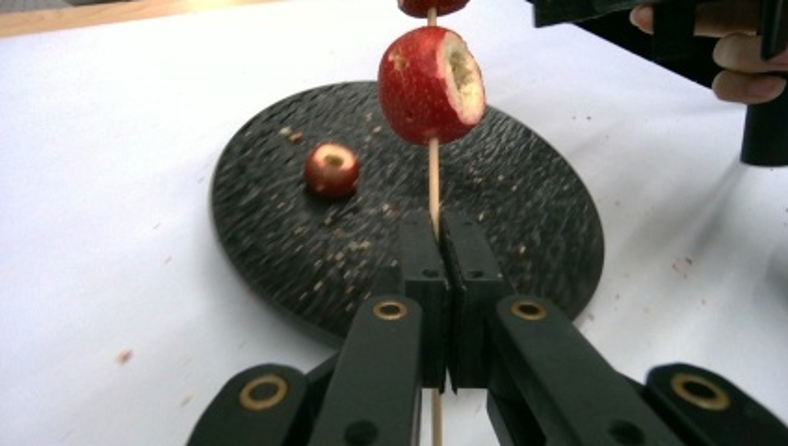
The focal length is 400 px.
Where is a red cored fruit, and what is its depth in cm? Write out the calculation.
Position in the image: (430, 88)
Endpoints: (403, 35), (455, 138)
Apparent span = sqrt((455 - 403)^2 + (138 - 35)^2) = 115 px
True span: about 2.6 cm
Depth = focal length * true span / apparent span = 400 * 2.6 / 115 = 9.0 cm
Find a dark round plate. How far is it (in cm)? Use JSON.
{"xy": [307, 246], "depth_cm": 19.2}
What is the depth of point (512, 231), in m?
0.222
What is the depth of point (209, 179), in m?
0.230
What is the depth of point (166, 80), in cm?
28.8
